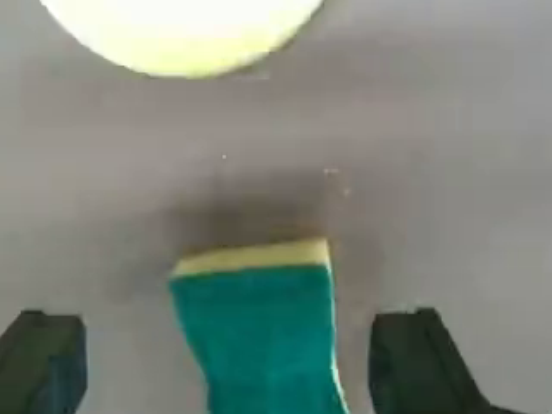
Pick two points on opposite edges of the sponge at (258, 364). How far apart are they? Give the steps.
Physical size ≈ 5.2 cm
Opposite edges: (204, 371), (333, 355)
Size in pixels = √((333 - 204)² + (371 - 355)²) = 130 px
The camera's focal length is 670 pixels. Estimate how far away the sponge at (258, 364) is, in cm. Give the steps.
Depth = focal length × physical size / size in pixels = 670 × 5.2 / 130 = 26.8 cm
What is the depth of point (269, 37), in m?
0.254
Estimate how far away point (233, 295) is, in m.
0.261
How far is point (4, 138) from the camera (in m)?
0.287
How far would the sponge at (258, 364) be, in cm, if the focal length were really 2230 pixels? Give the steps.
Depth = focal length × physical size / size in pixels = 2230 × 5.2 / 130 = 89.2 cm
